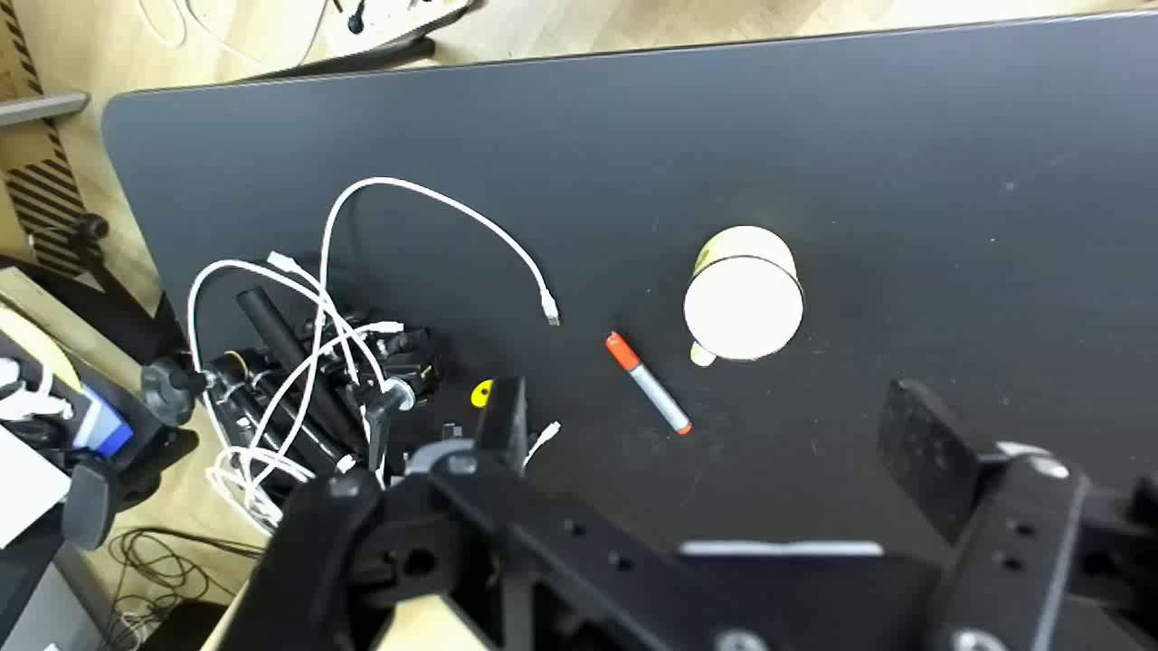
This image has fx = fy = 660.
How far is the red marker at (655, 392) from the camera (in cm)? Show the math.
True size ≈ 13.5 cm
Opposite edges: (608, 336), (688, 432)
Apparent size = √((688 − 608)² + (432 − 336)²) = 125 px
Depth = focal length × true size ÷ apparent size = 660 × 13.5 ÷ 125 = 71.3 cm
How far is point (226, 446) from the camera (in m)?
0.788
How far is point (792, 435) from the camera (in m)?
0.687
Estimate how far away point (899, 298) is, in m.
0.594
